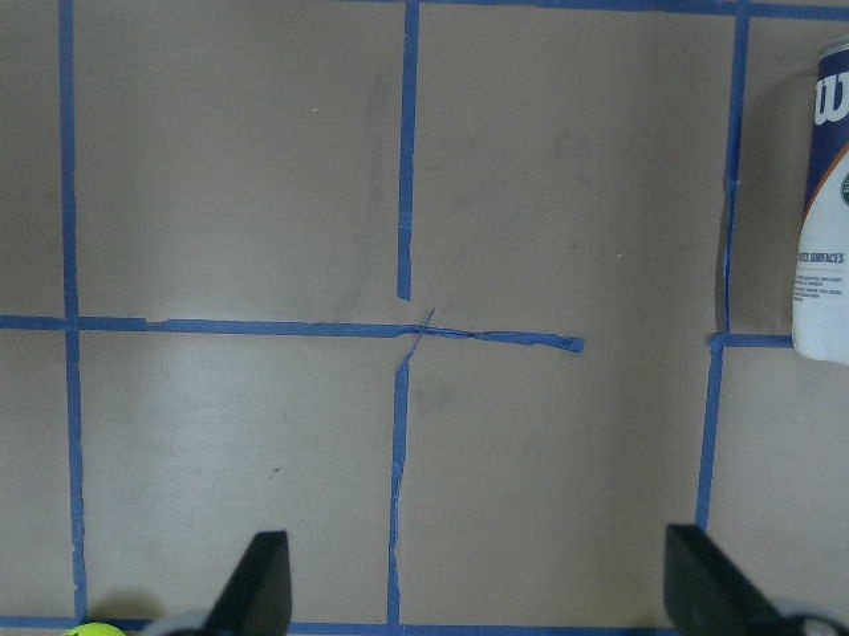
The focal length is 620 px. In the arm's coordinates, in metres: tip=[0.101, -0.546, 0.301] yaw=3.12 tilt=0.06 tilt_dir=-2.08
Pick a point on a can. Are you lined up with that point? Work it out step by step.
Can: at (820, 292)
Going straight down, the gripper lands at: (436, 377)
Offset right in the image: about 0.257 m
Offset up in the image: about 0.060 m
Image right, in the arm's axes = (cos(yaw), sin(yaw)) = (cos(3.12), sin(3.12)) = (-1.000, 0.022)
Image up, in the arm's axes = (-sin(yaw), cos(yaw)) = (-0.022, -1.000)
Move = offset right * image right + offset up * image up = 0.257 * (-1.000, 0.022) + 0.060 * (-0.022, -1.000) = (-0.258, -0.054) m
Target = tip + move = (0.101, -0.546) + (-0.258, -0.054) = (-0.157, -0.600) m
Distance to move = sqrt((-0.258)^2 + (-0.054)^2) = 0.264 m
Lined up (within 0.02 m)? 0.264 >= 0.02, so no
